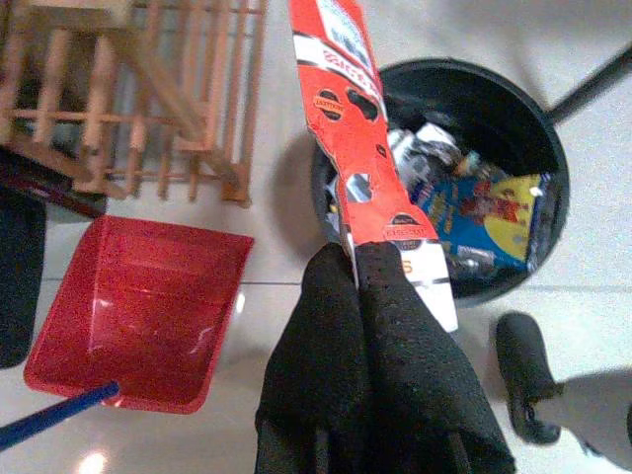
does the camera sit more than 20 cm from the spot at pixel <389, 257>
nope
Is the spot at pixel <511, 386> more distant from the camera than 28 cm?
yep
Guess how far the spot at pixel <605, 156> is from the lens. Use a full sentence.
In camera coordinates, the spot at pixel <605, 156> has a depth of 66.0 cm.
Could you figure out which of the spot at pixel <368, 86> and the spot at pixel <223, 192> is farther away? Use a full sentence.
Depth comparison of the spot at pixel <368, 86> and the spot at pixel <223, 192>: the farther is the spot at pixel <223, 192>.
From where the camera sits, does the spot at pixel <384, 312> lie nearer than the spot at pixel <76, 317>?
yep
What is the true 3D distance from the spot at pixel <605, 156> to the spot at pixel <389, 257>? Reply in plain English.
Straight-line distance, the spot at pixel <605, 156> to the spot at pixel <389, 257>: 74.8 cm.
